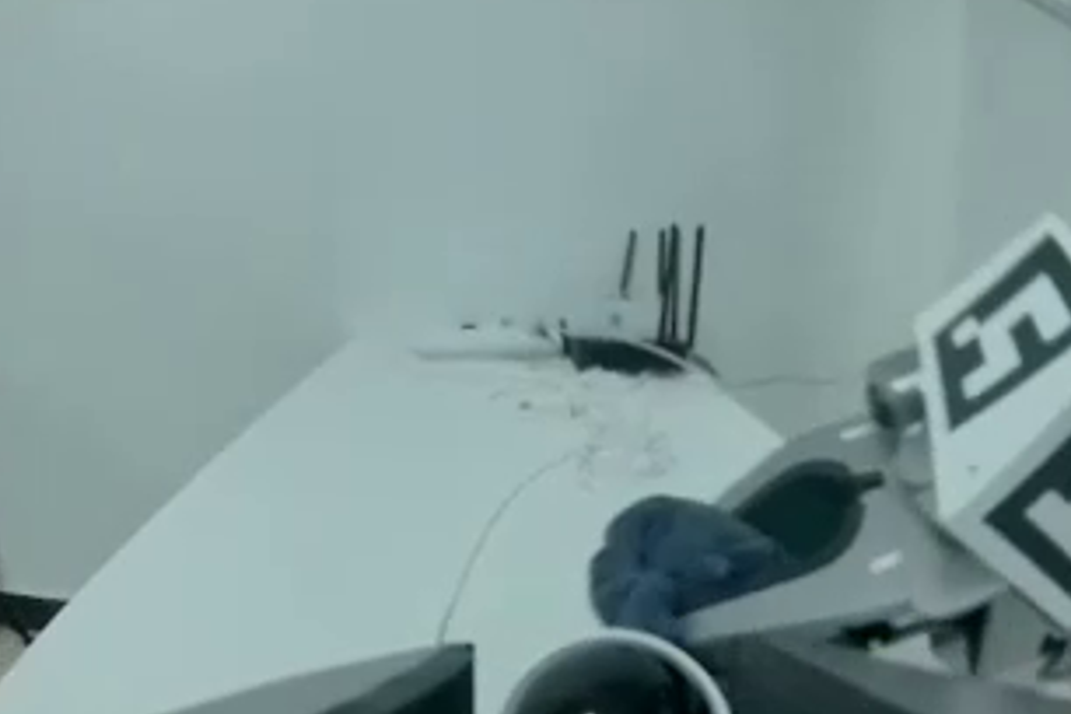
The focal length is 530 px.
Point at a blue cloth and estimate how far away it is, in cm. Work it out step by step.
Position in the image: (673, 561)
Edges: (596, 603), (743, 523)
Size in the image = sqrt((743 - 596)**2 + (603 - 523)**2) = 167 px
True size ~ 6.7 cm
Distance = focal length * true size / size in the image = 530 * 6.7 / 167 = 21.3 cm
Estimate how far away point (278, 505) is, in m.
0.386
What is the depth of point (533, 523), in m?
0.389
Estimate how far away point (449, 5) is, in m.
0.772
